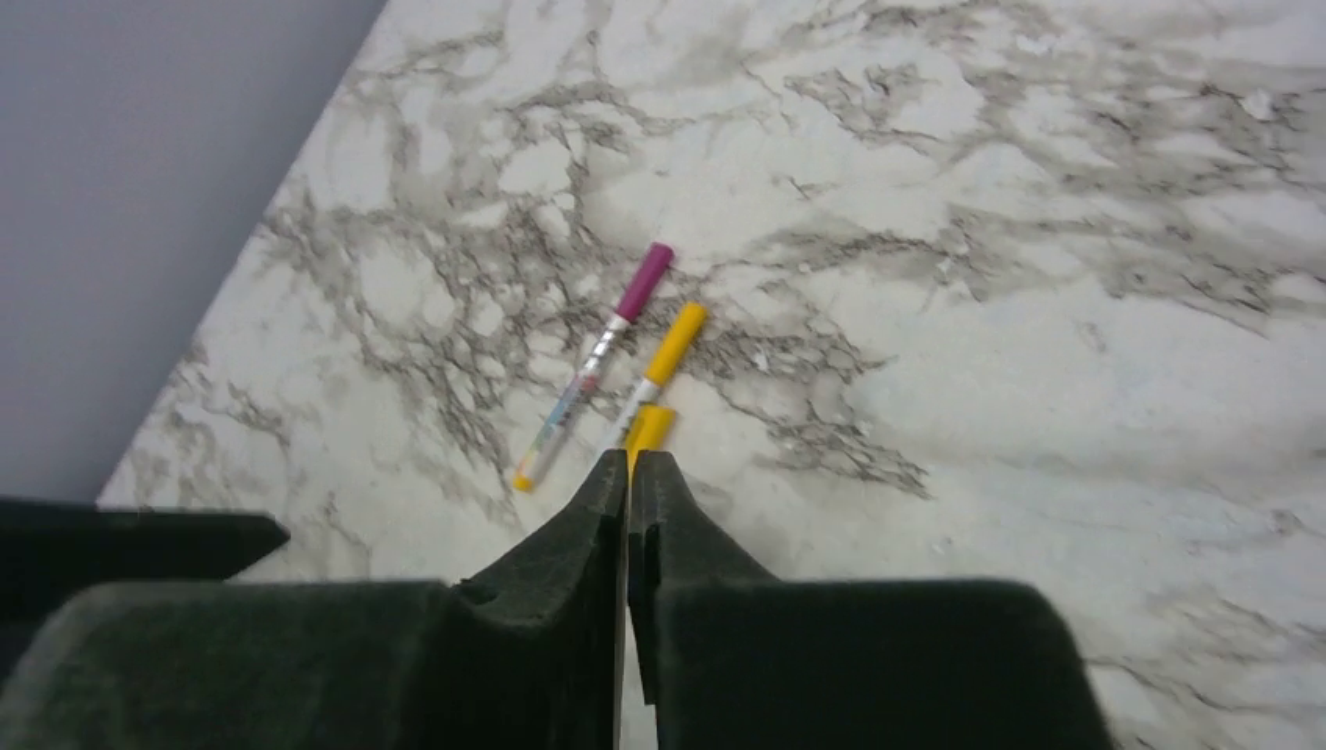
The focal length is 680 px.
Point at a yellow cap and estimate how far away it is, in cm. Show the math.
Pixel: (693, 313)
Edges: (652, 382), (698, 305)
Span in the image = sqrt((698 - 652)^2 + (382 - 305)^2) = 90 px
Physical span: about 4.1 cm
Distance = focal length * physical span / span in the image = 680 * 4.1 / 90 = 31.0 cm
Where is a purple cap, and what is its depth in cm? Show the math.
Pixel: (637, 292)
Edges: (625, 317), (664, 246)
Span in the image = sqrt((664 - 625)^2 + (317 - 246)^2) = 81 px
Physical span: about 4.0 cm
Distance = focal length * physical span / span in the image = 680 * 4.0 / 81 = 33.6 cm
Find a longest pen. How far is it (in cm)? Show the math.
Pixel: (532, 467)
Edges: (518, 490), (667, 245)
Span in the image = sqrt((667 - 518)^2 + (490 - 245)^2) = 287 px
Physical span: about 14.1 cm
Distance = focal length * physical span / span in the image = 680 * 14.1 / 287 = 33.4 cm
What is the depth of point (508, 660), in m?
0.045
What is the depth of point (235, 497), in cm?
45.0
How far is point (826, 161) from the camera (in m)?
0.320
